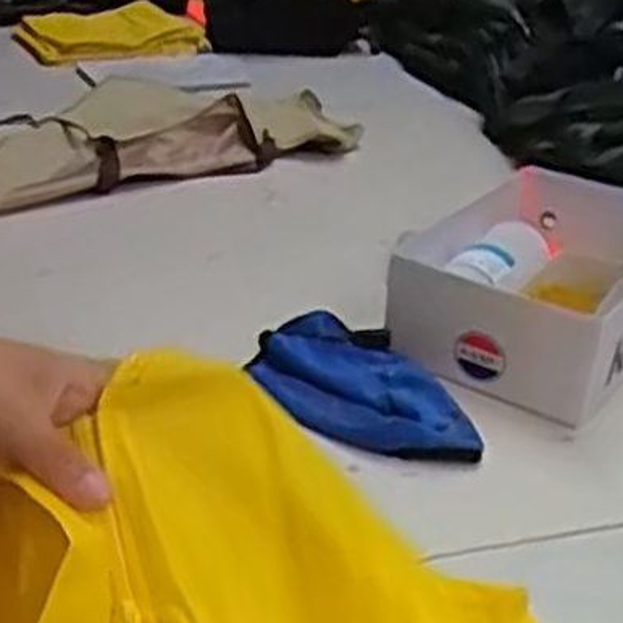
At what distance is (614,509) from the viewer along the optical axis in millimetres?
997

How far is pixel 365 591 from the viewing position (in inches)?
16.85

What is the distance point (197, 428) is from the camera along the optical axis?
449mm

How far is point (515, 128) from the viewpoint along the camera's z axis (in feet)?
6.182

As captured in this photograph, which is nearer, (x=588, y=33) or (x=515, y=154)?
(x=515, y=154)

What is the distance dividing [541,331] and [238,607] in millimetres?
767

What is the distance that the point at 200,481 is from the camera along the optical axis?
441 mm

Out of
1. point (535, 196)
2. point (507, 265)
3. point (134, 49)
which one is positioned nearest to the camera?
point (507, 265)

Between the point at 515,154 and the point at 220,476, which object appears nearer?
the point at 220,476

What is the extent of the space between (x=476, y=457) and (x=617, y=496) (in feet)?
0.431

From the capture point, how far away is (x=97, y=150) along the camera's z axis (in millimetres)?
1715

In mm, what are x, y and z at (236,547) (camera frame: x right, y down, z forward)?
(-30, 95, 431)

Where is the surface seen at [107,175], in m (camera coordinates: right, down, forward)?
(-0.299, -0.200, 1.587)

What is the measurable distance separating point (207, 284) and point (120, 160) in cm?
24.3

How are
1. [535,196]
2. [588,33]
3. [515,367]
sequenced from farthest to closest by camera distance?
1. [588,33]
2. [535,196]
3. [515,367]

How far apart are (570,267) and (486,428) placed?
0.989 ft

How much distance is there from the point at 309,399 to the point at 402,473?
135mm

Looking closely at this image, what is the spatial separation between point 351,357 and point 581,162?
0.693 meters

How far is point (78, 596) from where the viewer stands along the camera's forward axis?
0.393 m

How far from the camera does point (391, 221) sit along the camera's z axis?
1.711 m

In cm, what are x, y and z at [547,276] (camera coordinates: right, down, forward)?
(27.9, -4.1, 131.1)

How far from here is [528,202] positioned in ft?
4.616

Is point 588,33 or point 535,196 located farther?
point 588,33
